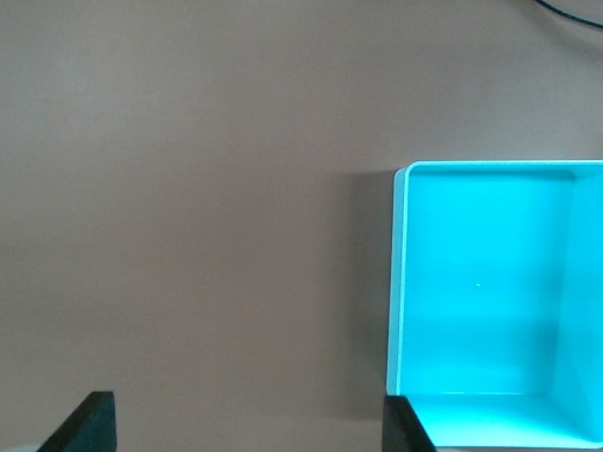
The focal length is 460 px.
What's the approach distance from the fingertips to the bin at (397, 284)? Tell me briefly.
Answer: The bin at (397, 284): 372 millimetres.
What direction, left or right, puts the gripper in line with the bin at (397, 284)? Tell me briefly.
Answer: From what I can see, right.
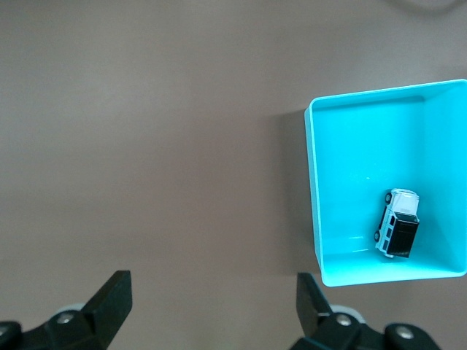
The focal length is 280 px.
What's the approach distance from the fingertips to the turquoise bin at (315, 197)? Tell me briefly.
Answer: The turquoise bin at (315, 197): 335 millimetres.
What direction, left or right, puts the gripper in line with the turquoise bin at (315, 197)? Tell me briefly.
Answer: From what I can see, right.
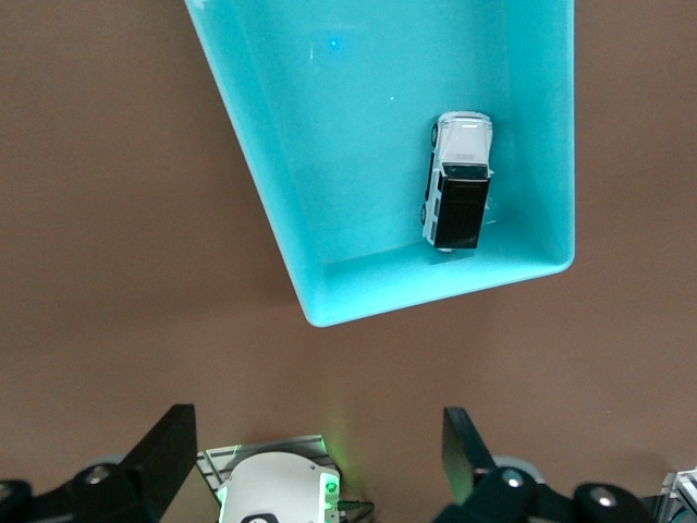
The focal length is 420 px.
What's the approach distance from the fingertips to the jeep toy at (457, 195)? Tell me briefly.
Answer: The jeep toy at (457, 195): 233 millimetres.
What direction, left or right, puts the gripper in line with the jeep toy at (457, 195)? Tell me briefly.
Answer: From what I can see, right.
